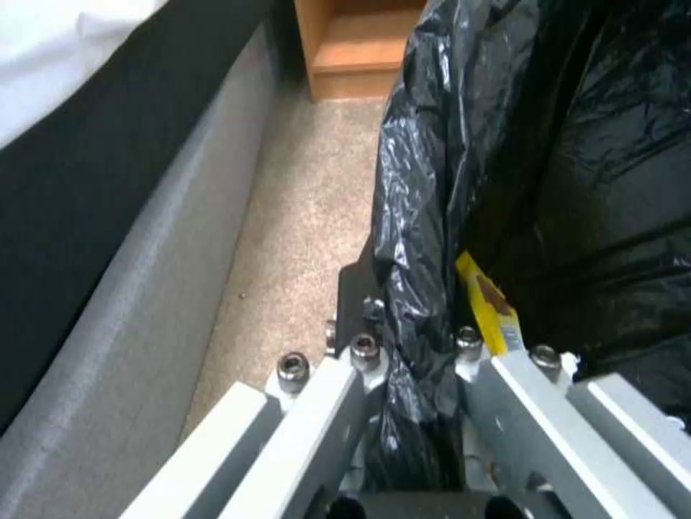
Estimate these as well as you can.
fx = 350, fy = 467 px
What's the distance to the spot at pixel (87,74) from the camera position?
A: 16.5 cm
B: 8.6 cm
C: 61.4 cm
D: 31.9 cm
D
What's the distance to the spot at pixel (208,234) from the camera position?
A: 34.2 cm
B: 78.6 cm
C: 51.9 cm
C
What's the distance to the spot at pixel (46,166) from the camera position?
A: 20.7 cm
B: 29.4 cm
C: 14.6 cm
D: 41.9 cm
B
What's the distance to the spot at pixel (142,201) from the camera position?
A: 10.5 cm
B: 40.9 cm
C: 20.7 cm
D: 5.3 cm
B
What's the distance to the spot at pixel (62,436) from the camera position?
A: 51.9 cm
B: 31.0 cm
B
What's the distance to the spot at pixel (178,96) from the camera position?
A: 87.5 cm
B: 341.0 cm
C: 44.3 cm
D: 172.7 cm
C
